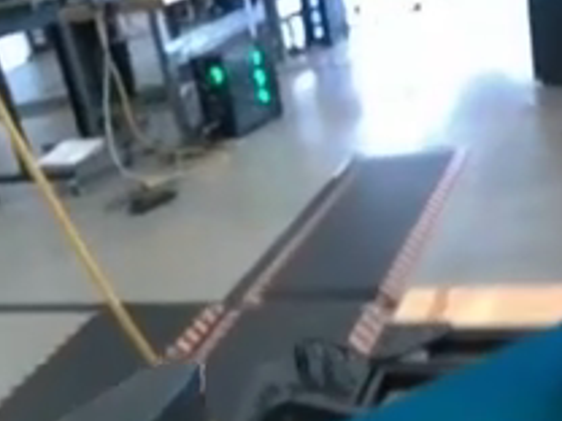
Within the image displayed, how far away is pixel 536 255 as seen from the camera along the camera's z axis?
2.788 m

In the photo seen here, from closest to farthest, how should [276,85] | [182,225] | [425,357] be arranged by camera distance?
[425,357] → [182,225] → [276,85]

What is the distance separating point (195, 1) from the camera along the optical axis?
206.87 inches

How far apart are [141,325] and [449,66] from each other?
3.068 meters

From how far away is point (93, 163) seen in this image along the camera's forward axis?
4.764m

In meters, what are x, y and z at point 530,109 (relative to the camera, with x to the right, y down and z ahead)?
(1.252, -0.503, 4.323)

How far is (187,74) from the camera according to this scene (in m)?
4.909

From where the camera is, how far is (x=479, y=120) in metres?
4.287

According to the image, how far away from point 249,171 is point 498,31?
6.835ft

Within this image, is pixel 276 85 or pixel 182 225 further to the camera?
pixel 276 85

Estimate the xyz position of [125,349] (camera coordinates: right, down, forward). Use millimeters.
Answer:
(-482, 439, 2768)

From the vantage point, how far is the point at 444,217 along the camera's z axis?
10.631 feet

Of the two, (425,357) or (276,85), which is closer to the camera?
(425,357)

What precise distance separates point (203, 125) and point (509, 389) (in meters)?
4.451

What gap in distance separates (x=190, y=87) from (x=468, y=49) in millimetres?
1793

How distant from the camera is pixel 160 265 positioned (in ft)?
11.053

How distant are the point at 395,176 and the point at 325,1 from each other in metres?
2.176

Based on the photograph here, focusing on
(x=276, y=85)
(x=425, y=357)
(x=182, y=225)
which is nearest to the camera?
(x=425, y=357)

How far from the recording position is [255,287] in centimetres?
300.9

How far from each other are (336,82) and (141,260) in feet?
7.964

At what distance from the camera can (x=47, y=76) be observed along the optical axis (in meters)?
5.295

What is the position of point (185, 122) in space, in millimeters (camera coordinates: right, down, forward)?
(-512, -473, 4861)
